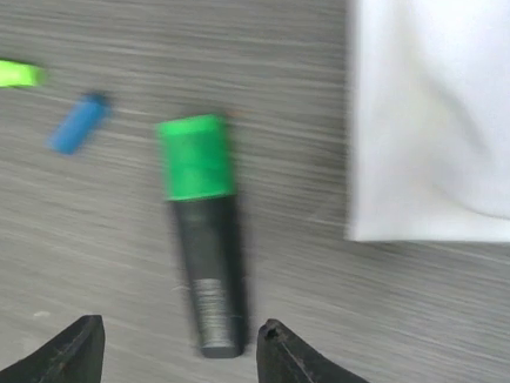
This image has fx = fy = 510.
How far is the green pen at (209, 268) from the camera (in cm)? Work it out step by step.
Real size ≈ 10.6 cm
Opposite edges: (192, 117), (220, 358)
Size in pixels = √((220 − 192)² + (358 − 117)²) = 243 px
Depth = focal length × real size ÷ size in pixels = 510 × 10.6 ÷ 243 = 22.2 cm
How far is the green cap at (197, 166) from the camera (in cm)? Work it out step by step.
Real size ≈ 3.3 cm
Opposite edges: (190, 118), (202, 198)
Size in pixels = √((202 − 190)² + (198 − 118)²) = 81 px
Depth = focal length × real size ÷ size in pixels = 510 × 3.3 ÷ 81 = 20.8 cm
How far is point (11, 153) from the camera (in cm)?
26.6
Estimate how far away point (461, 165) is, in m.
0.178
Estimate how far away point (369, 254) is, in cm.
20.7
